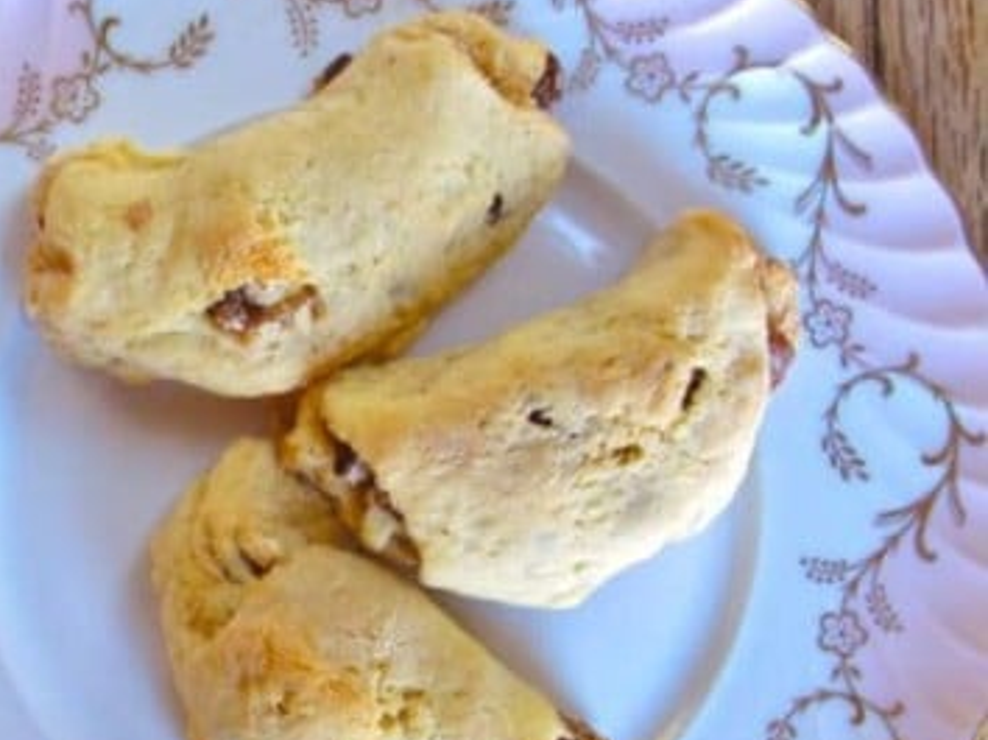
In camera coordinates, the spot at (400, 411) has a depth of 0.325 m.
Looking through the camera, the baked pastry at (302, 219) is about 0.323 m away.
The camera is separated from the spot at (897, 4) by 0.364 m.
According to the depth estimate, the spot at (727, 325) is 0.325 m from the camera.
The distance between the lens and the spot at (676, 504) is 0.325 m.
